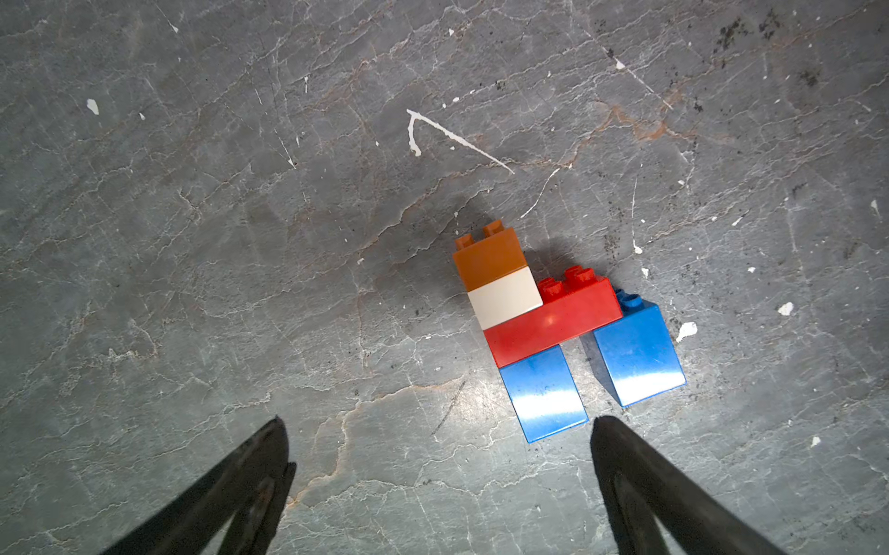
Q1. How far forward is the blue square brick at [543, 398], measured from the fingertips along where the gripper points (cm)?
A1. about 4.4 centimetres

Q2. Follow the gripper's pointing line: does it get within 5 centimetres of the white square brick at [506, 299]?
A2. yes

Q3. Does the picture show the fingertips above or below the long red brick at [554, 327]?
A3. below

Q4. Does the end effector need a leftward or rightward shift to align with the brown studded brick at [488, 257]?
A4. right

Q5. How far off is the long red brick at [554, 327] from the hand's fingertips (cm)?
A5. about 7.7 centimetres

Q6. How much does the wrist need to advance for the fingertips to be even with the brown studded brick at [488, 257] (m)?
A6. about 0.071 metres

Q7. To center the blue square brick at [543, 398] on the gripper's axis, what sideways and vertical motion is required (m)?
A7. right 0.047 metres, down 0.032 metres

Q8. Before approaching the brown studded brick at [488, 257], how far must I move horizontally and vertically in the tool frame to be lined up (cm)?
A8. right 2.1 centimetres, up 2.5 centimetres

